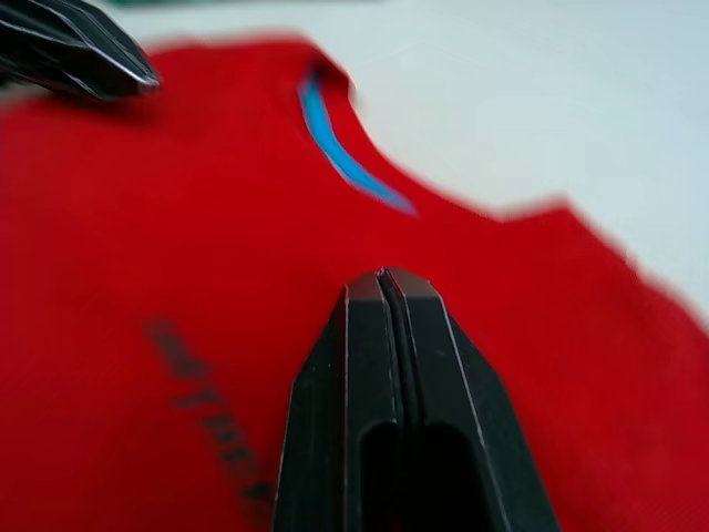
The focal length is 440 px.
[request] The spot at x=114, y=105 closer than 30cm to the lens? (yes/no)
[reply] Yes
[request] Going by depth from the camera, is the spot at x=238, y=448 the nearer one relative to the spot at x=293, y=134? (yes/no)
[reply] Yes
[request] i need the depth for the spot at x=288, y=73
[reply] 17.7cm
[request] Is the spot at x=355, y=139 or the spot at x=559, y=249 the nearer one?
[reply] The spot at x=559, y=249
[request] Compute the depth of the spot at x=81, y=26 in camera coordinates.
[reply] 13.3cm
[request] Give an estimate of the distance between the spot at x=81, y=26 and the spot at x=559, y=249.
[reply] 15.8cm
